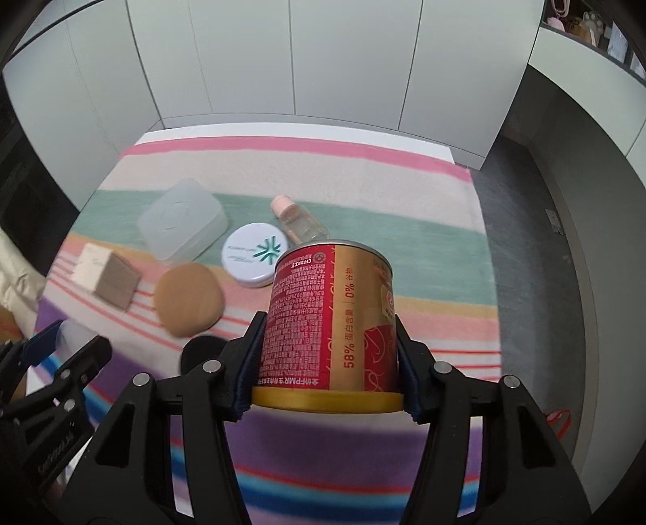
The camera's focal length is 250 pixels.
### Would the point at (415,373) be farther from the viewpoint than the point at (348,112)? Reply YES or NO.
NO

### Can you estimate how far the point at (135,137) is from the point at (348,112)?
117.1 centimetres

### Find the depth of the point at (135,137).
98.3 centimetres

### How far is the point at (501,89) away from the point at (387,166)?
87.6 centimetres

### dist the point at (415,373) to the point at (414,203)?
20.9 centimetres

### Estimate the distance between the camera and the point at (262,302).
19.3 centimetres

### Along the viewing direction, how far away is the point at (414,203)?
24.7 centimetres

